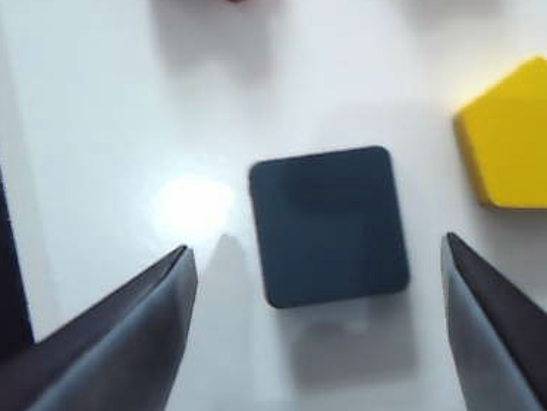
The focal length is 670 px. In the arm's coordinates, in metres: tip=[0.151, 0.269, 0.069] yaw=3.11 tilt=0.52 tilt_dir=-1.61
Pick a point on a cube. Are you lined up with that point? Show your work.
Cube: at (329, 225)
Where the gripper would land: (316, 255)
Offset right in the image ~ 0.002 m
Offset up in the image ~ 0.007 m
Image right, in the arm's axes = (cos(yaw), sin(yaw)) = (cos(3.11), sin(3.11)) = (-1.000, 0.032)
Image up, in the arm's axes = (-sin(yaw), cos(yaw)) = (-0.032, -1.000)
Move = offset right * image right + offset up * image up = 0.002 * (-1.000, 0.032) + 0.007 * (-0.032, -1.000) = (-0.002, -0.007) m
New position = tip + move = (0.151, 0.269) + (-0.002, -0.007) = (0.149, 0.262) m
Distance to move = sqrt((-0.002)**2 + (-0.007)**2) = 0.007 m
Lined up (within 0.02 m)? 0.007 < 0.02, so yes
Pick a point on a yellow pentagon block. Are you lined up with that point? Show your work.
Yellow pentagon block: at (534, 135)
Where the gripper would land: (316, 255)
Offset right in the image ~ 0.046 m
Offset up in the image ~ 0.030 m
Image right, in the arm's axes = (cos(yaw), sin(yaw)) = (cos(3.11), sin(3.11)) = (-1.000, 0.032)
Image up, in the arm's axes = (-sin(yaw), cos(yaw)) = (-0.032, -1.000)
Move = offset right * image right + offset up * image up = 0.046 * (-1.000, 0.032) + 0.030 * (-0.032, -1.000) = (-0.047, -0.029) m
New position = tip + move = (0.151, 0.269) + (-0.047, -0.029) = (0.104, 0.240) m
Distance to move = sqrt((-0.047)**2 + (-0.029)**2) = 0.055 m
Lined up (within 0.02 m)? 0.055 >= 0.02, so no
